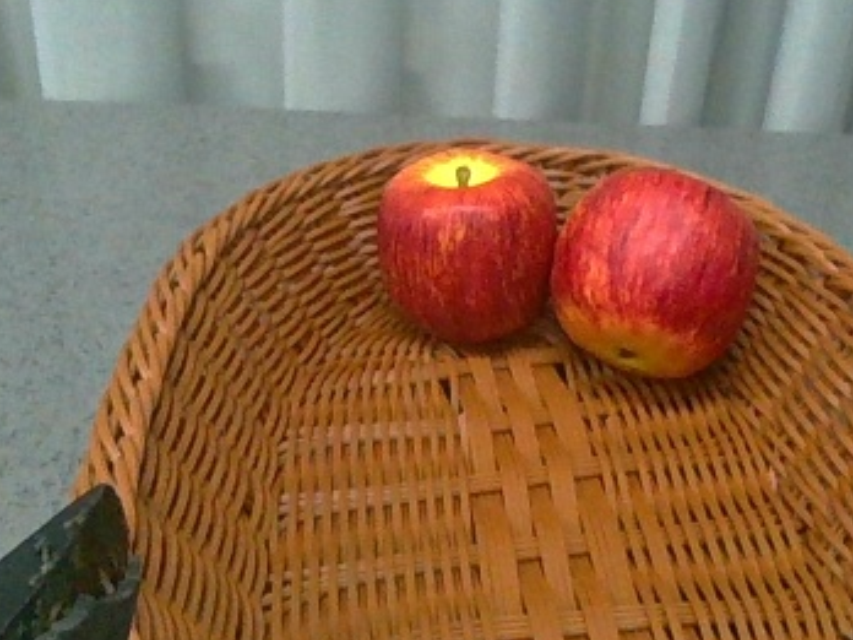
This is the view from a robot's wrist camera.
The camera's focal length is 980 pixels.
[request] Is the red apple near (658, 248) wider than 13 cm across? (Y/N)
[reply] N
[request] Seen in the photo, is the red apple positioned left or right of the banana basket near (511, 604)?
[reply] Right
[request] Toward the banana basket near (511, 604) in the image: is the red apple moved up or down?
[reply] Down
